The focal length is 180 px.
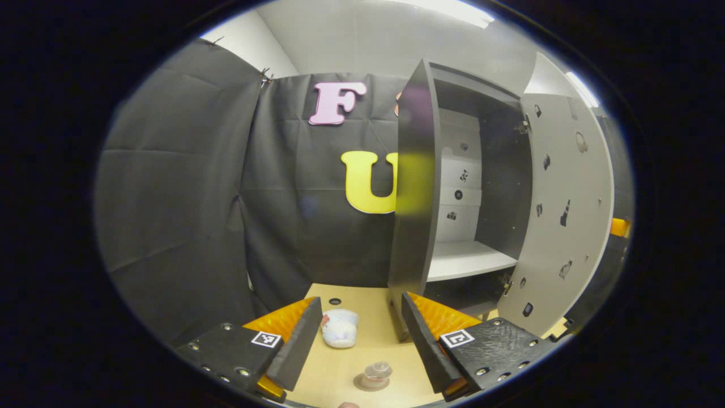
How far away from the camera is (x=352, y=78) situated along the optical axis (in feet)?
2.72

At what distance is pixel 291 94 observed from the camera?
805 millimetres

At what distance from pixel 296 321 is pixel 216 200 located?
2.658 feet

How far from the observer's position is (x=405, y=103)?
0.55 metres

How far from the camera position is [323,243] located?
87.9 cm

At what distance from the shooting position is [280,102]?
802 mm

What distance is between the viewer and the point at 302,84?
0.78 meters

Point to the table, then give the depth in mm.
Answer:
[391, 335], 545 mm

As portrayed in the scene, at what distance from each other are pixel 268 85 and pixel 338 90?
0.48 meters

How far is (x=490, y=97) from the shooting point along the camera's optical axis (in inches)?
14.31

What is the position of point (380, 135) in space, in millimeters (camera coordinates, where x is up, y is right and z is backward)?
(424, 94, -852)

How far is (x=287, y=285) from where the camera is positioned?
90.1 centimetres

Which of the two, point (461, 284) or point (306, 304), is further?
point (461, 284)

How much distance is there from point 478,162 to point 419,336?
0.84m

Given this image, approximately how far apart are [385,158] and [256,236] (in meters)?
0.81

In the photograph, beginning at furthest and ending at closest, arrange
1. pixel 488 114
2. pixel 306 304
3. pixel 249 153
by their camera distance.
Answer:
pixel 249 153 > pixel 488 114 > pixel 306 304

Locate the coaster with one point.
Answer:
(360,385)

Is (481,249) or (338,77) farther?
(338,77)

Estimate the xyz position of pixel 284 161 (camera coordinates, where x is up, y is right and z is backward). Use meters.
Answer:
(0.266, -0.389, -0.826)
